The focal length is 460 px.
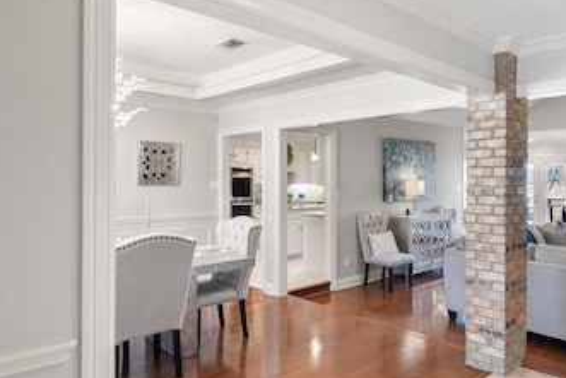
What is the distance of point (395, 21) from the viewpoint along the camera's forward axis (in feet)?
7.94

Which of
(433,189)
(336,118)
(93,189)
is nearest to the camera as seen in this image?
(93,189)

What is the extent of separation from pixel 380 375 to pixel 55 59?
296 cm

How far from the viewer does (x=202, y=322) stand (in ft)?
15.3

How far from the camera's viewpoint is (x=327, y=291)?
5.96 m

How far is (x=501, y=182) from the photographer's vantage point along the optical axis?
10.2 feet

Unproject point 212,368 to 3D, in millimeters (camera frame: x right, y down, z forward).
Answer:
(-508, 1345, 3499)

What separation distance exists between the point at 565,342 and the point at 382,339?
5.32 feet

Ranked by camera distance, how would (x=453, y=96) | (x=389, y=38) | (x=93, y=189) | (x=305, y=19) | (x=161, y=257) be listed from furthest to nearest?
(x=453, y=96) > (x=161, y=257) > (x=389, y=38) > (x=305, y=19) > (x=93, y=189)

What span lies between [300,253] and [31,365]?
6777 millimetres

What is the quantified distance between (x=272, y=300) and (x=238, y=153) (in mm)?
3299

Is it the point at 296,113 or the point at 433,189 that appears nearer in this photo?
the point at 296,113

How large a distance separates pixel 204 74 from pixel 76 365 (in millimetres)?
4136

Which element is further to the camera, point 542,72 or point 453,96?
point 453,96

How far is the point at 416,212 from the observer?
709cm

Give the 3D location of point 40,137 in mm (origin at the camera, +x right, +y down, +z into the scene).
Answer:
(-635, -136, 1270)

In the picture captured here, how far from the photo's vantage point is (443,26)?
2722 millimetres

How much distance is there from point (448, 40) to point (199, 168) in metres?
3.99

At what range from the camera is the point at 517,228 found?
3.25m

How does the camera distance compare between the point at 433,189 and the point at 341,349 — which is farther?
the point at 433,189

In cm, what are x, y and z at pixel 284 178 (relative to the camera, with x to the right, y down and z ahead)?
(5, -13, 567)

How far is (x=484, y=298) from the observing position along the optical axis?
10.6 ft

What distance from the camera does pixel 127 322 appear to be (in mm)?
3010
